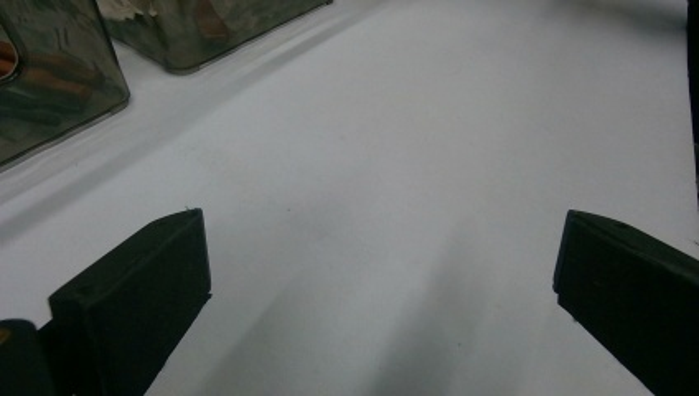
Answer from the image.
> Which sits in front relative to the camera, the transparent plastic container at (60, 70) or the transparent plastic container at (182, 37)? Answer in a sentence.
That's the transparent plastic container at (60, 70).
